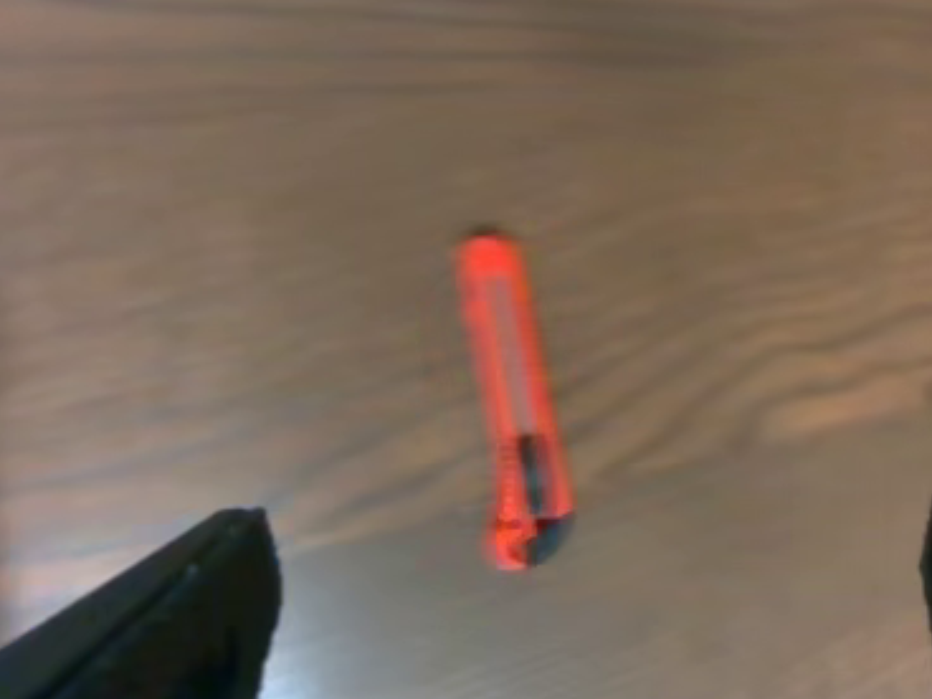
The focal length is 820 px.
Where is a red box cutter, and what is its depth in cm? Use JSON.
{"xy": [530, 525], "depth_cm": 36.6}
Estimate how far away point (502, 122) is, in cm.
39.1
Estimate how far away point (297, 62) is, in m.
0.370
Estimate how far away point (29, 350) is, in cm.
33.3
